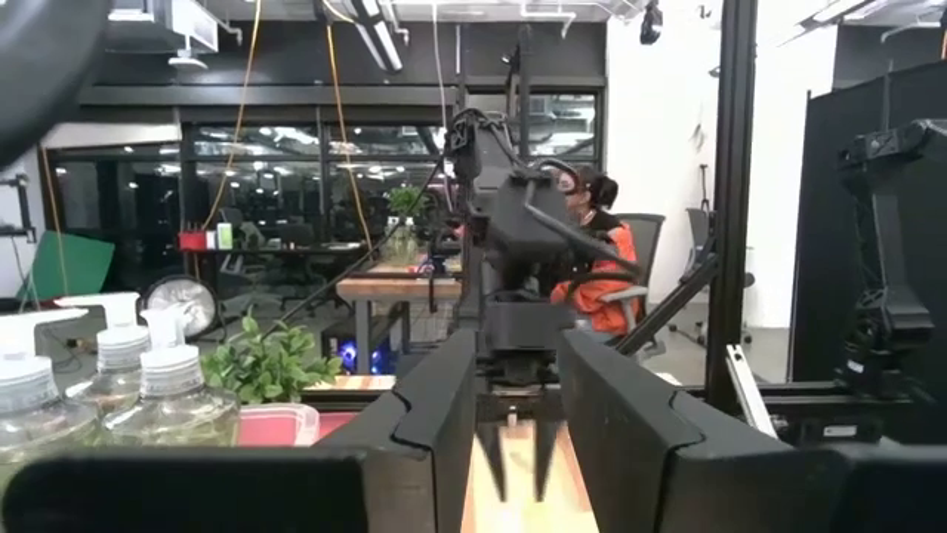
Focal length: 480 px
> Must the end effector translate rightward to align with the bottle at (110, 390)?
No
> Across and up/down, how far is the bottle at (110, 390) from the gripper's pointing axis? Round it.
0.22 m to the left, then 0.10 m down
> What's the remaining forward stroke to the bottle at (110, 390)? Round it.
Approx. 0.13 m
